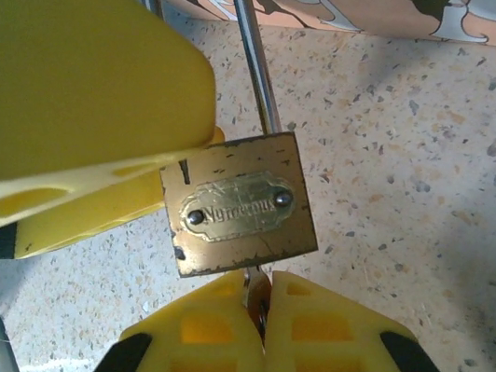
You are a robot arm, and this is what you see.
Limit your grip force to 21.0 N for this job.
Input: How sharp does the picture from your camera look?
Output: Slightly soft and grainy
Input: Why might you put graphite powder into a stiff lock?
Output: Graphite is a dry lubricant that helps the inner parts move freely without attracting much dirt.
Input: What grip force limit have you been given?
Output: The grip force limit is 21.0 N.
Input: Work out whether, in its camera frame, the gripper shifts up or down to point straight at the brass padlock near (241, 206).
Output: up
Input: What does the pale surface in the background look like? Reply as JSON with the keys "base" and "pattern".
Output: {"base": "off-white", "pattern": "speckled"}
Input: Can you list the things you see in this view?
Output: I see a brass padlock with a metal shackle, yellow gripper fingers, another yellow part on the left, a speckled surface and a peach patterned item at the top.
